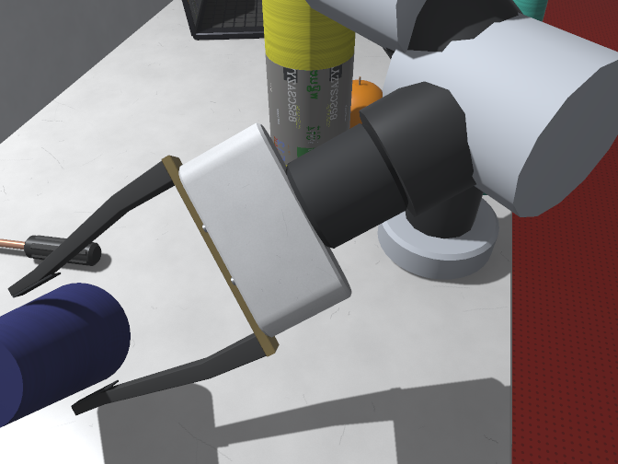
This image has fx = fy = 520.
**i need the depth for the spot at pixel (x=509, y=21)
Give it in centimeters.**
25.9 cm.

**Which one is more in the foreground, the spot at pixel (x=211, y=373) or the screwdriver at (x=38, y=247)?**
The spot at pixel (x=211, y=373).

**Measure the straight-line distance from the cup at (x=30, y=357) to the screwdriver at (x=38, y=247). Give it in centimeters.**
26.1 cm.

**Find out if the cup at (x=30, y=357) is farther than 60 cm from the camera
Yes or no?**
No.

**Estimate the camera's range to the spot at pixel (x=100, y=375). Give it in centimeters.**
34.3 cm.

